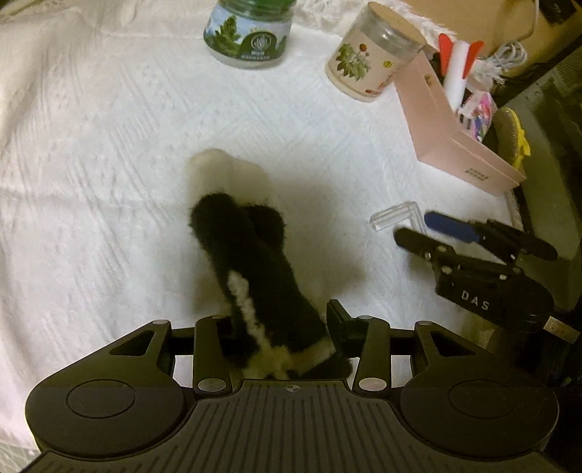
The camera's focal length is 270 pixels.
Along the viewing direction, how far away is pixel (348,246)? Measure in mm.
That's 208 mm.
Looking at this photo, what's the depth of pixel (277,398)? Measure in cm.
5.8 cm, roughly.
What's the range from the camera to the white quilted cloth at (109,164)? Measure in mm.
That's 158 mm.
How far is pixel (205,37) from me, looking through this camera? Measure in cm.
Approximately 19.7 cm.
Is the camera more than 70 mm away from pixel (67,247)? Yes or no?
Yes.
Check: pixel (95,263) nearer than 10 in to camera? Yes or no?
Yes.
